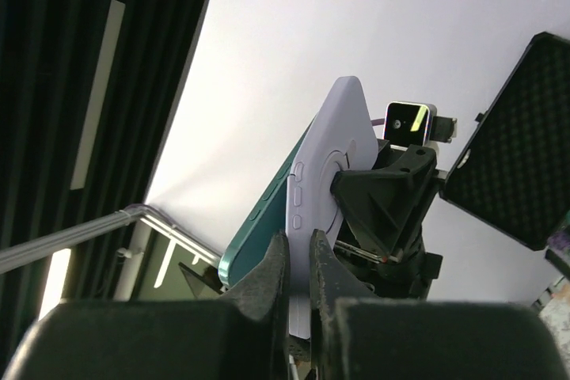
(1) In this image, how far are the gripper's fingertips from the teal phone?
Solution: about 3.7 centimeters
